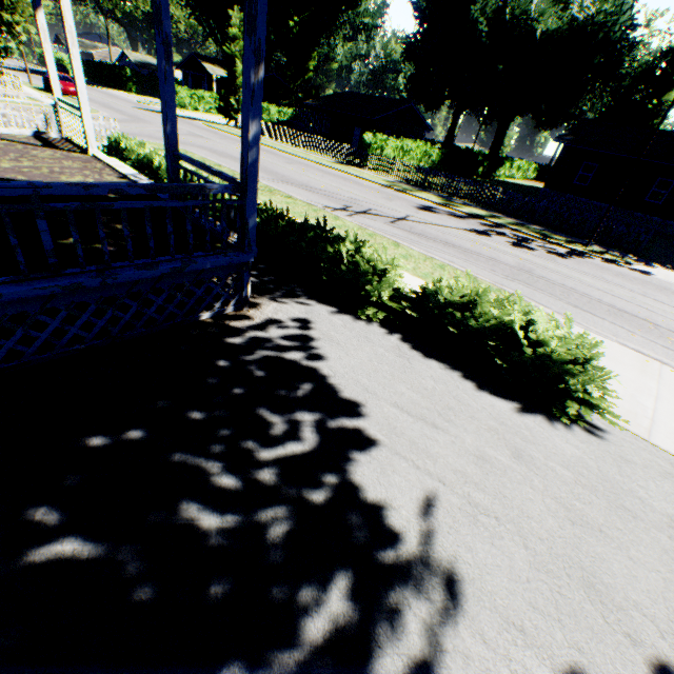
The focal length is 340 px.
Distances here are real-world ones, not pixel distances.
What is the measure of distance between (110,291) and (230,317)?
1799 millimetres

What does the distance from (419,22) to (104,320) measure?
7241 centimetres

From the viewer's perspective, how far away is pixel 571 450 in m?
4.56

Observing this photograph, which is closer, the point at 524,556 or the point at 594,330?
the point at 524,556

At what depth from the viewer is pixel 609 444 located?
4785 millimetres

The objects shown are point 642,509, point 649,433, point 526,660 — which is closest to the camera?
point 526,660

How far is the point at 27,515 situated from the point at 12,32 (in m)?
18.3

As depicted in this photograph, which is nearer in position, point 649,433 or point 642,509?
point 642,509

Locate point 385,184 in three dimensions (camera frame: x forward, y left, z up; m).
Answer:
(20.69, -3.01, 9.34)

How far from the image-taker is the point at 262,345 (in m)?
5.23

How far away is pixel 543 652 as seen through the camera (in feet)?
8.65

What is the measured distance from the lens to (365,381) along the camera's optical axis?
497cm

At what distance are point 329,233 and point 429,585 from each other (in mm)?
6836

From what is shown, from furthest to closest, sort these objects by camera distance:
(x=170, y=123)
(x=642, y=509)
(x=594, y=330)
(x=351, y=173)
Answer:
(x=351, y=173) → (x=594, y=330) → (x=170, y=123) → (x=642, y=509)

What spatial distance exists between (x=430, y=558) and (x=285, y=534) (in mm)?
1329

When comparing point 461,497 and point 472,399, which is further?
point 472,399

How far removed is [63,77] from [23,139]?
30.8 m

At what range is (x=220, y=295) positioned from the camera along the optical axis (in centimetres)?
628

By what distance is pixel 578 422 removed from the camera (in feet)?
16.0

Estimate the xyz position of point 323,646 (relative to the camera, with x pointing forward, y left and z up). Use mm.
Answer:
(2432, 95, -2230)

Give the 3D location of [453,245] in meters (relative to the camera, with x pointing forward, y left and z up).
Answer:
(12.14, -4.19, 3.28)

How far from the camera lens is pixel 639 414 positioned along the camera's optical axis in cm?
549

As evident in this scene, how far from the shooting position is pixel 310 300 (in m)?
6.74
